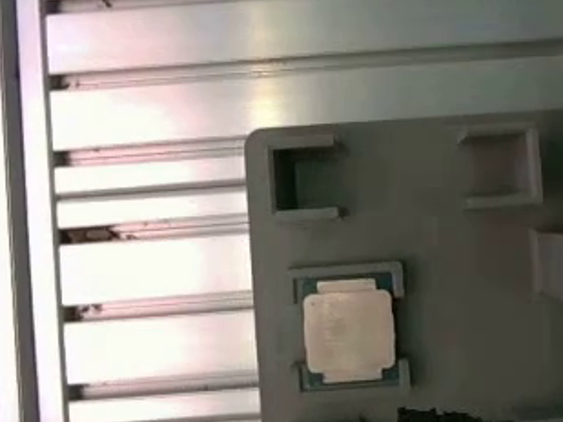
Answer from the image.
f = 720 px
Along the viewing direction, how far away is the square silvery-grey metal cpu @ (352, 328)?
~0.35m.
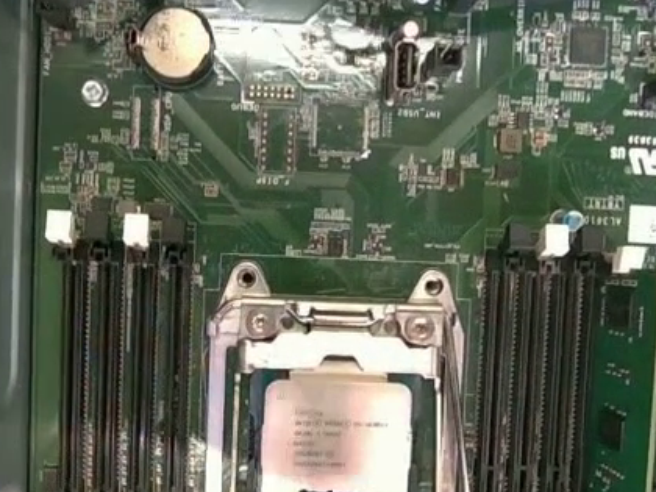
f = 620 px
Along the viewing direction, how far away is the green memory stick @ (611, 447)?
~0.17m.
